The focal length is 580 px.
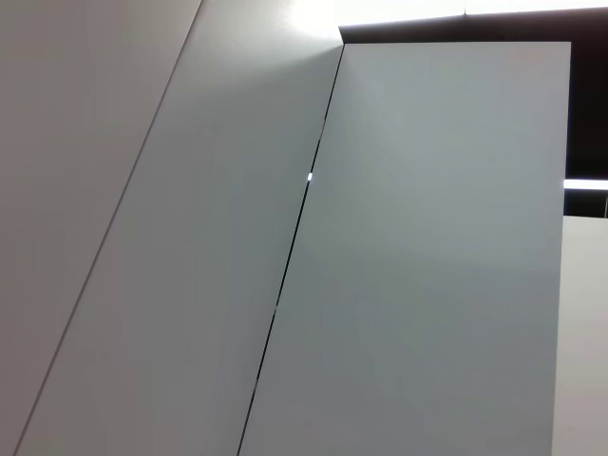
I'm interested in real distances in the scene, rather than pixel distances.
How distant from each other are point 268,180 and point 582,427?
1771mm

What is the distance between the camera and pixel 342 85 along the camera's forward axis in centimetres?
113.9

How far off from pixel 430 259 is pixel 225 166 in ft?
1.195

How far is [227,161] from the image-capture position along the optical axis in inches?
29.05

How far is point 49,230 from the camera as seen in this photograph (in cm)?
47.0

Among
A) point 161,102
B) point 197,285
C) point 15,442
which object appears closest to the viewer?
point 15,442

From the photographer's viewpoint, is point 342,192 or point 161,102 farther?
point 342,192

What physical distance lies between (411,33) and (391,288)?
2.108m

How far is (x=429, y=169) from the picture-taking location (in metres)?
0.988

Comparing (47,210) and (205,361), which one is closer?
(47,210)

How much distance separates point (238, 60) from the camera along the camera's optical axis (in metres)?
0.752

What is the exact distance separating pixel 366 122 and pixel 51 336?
29.18 inches

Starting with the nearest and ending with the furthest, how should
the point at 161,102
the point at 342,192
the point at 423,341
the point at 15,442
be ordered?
1. the point at 15,442
2. the point at 161,102
3. the point at 423,341
4. the point at 342,192

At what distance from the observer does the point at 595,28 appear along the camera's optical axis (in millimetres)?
2549

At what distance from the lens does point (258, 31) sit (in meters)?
0.800

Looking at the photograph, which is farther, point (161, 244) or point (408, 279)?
point (408, 279)

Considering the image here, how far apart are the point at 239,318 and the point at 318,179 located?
340mm

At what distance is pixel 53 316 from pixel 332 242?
54.7 cm

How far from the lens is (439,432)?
763 millimetres

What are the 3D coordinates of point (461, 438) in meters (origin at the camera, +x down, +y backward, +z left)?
(0.269, -0.754, -0.211)

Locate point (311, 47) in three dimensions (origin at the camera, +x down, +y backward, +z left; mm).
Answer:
(-314, -998, -23)

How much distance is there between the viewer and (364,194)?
39.16 inches

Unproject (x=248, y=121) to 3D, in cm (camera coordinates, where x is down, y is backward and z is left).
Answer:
(-14.9, -78.6, 6.7)
